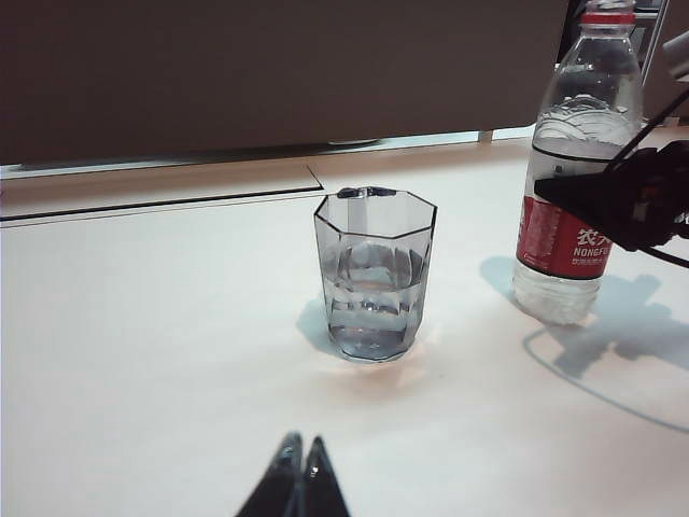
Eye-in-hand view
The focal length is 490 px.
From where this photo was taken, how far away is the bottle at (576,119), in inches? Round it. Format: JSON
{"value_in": 12}
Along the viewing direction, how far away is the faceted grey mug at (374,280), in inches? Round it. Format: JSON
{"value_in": 12}
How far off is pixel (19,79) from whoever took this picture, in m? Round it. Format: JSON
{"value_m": 0.57}
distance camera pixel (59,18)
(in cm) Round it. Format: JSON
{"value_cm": 55}
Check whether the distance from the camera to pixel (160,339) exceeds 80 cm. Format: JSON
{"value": false}
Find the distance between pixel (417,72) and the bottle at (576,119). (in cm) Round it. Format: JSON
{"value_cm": 43}
